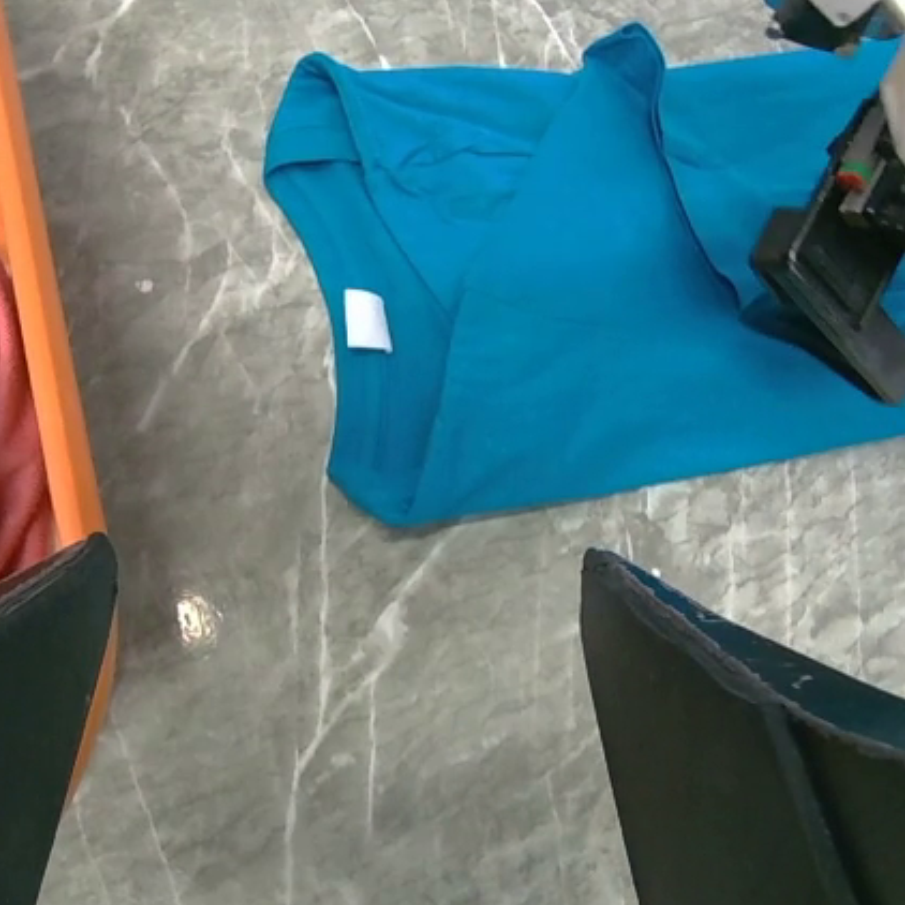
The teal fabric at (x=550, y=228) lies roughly 29.4 centimetres from the fingertips.
